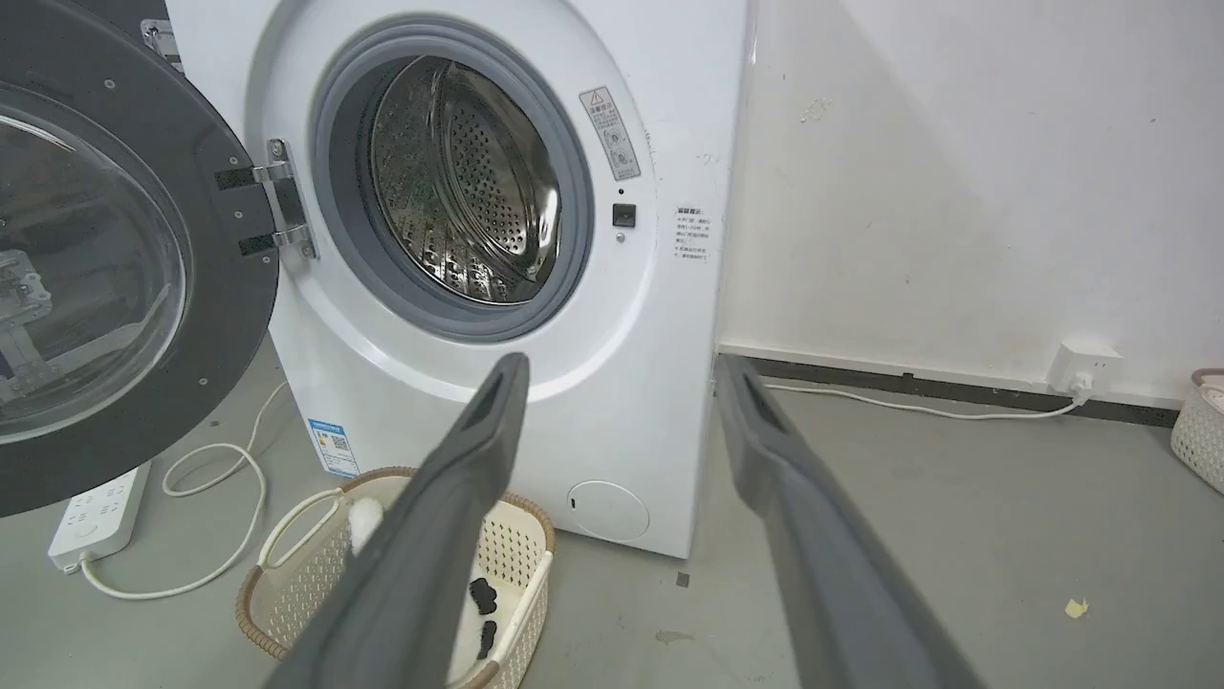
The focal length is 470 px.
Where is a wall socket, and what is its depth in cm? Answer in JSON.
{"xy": [1085, 357], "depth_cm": 82.7}
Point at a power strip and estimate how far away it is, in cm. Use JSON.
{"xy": [99, 515], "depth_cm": 68.8}
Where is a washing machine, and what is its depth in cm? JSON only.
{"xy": [426, 170], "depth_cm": 68.5}
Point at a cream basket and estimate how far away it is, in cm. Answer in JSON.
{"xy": [287, 585], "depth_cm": 50.7}
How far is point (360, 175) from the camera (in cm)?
57.1
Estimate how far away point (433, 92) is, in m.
0.615
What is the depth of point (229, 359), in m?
0.526
